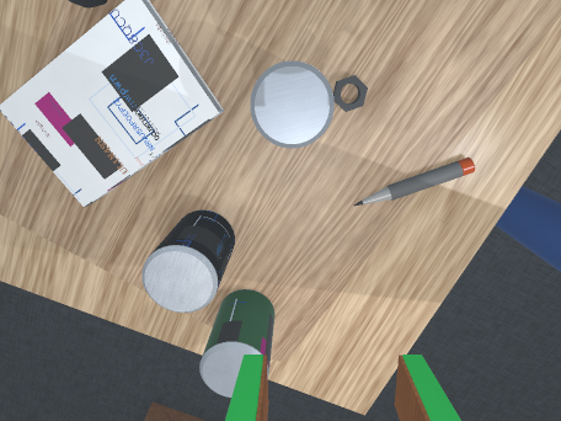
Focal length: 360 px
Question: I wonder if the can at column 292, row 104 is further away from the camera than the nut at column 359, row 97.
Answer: No

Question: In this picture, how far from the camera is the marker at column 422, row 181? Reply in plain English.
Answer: Looks like 39.8 cm.

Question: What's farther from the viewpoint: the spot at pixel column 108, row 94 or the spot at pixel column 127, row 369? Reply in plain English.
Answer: The spot at pixel column 127, row 369 is the farther one.

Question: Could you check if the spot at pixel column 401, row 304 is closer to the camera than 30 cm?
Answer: No

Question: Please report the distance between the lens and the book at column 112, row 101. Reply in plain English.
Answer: That's 37.3 cm.

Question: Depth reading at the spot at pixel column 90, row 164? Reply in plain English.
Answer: Looks like 39.6 cm.

